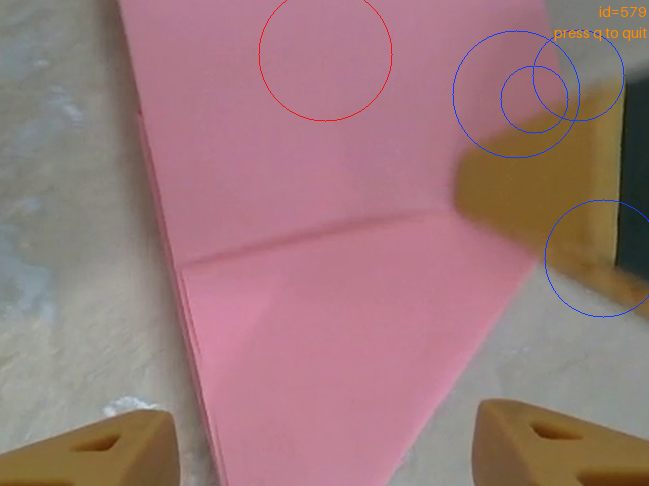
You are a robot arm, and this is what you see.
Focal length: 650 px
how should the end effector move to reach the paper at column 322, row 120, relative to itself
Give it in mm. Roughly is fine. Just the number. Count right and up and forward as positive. (+0, +22, +74)
